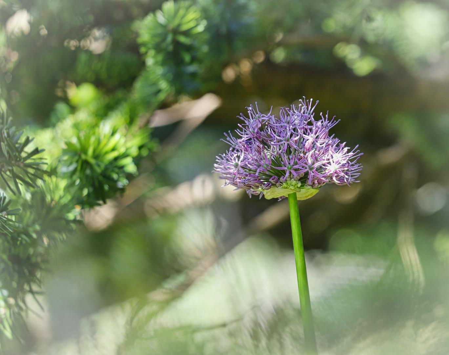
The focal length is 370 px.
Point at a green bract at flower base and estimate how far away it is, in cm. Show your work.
Location: (288, 191)
Opposite edges: (263, 193), (317, 191)
Apparent size = √((317 − 263)² + (193 − 191)²) = 54 px
Real size ≈ 3.1 cm
Distance from the camera = focal length × real size ÷ apparent size = 370 × 3.1 ÷ 54 = 21.2 cm
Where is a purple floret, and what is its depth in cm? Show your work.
Location: (287, 151)
Opposite edges: (216, 157), (361, 153)
Apparent size = √((361 − 216)² + (157 − 153)²) = 145 px
Real size ≈ 8.5 cm
Distance from the camera = focal length × real size ÷ apparent size = 370 × 8.5 ÷ 145 = 21.7 cm
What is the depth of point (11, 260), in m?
0.280
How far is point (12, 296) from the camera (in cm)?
28.0
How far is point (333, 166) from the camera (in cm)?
20.9
